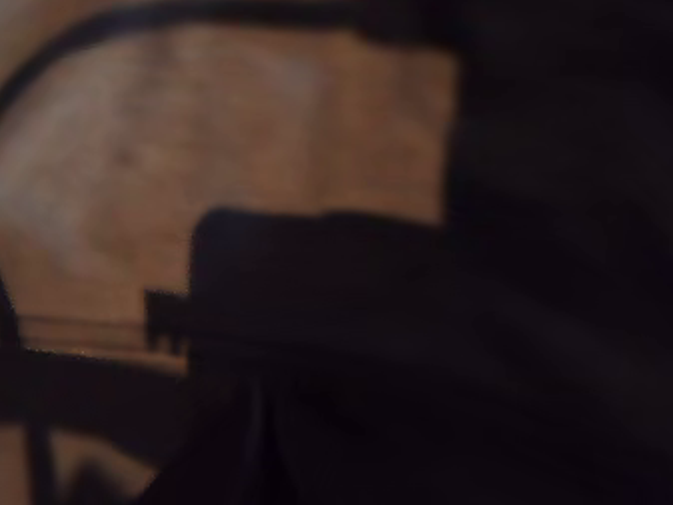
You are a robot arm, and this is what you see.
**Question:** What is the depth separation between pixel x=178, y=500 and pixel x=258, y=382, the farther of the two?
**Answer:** Along the depth axis, pixel x=258, y=382 lies beyond pixel x=178, y=500 by 1.5 inches.

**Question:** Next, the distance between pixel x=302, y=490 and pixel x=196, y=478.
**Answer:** The real-world distance between pixel x=302, y=490 and pixel x=196, y=478 is approximately 0.5 inches.

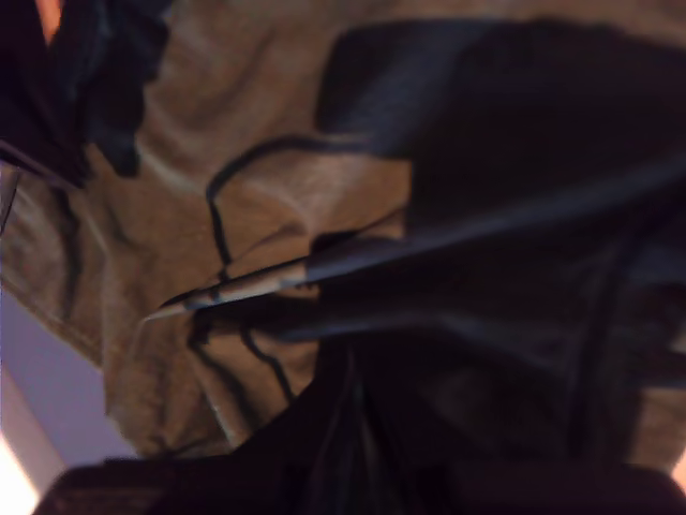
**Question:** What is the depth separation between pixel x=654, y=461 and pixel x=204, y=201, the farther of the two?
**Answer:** Along the depth axis, pixel x=204, y=201 lies beyond pixel x=654, y=461 by 1.9 inches.

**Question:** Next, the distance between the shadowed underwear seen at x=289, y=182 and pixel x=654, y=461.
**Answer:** The real-world distance between the shadowed underwear seen at x=289, y=182 and pixel x=654, y=461 is approximately 5.9 inches.

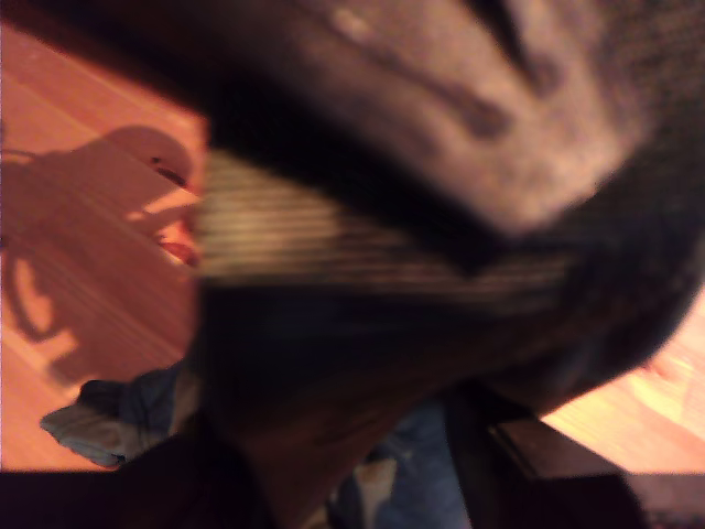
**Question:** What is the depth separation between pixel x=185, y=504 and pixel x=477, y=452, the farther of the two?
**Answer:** Along the depth axis, pixel x=477, y=452 lies beyond pixel x=185, y=504 by 1.3 inches.

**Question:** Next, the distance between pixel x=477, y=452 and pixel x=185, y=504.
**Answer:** The real-world distance between pixel x=477, y=452 and pixel x=185, y=504 is approximately 2.3 inches.

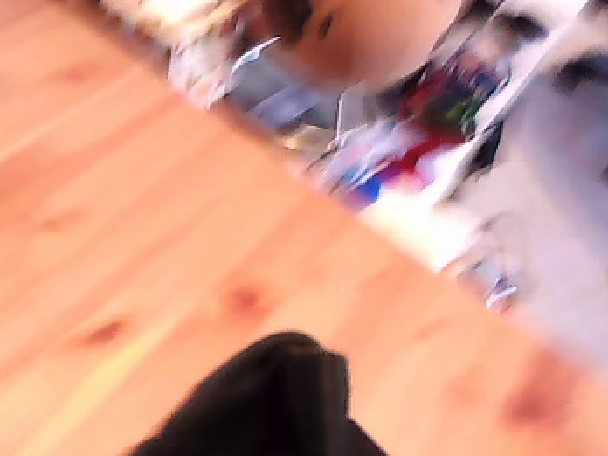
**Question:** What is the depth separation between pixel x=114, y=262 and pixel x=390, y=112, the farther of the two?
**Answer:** Along the depth axis, pixel x=390, y=112 lies beyond pixel x=114, y=262 by 29.1 inches.

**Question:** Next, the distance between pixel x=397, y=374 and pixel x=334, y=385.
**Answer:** The real-world distance between pixel x=397, y=374 and pixel x=334, y=385 is approximately 20.1 inches.

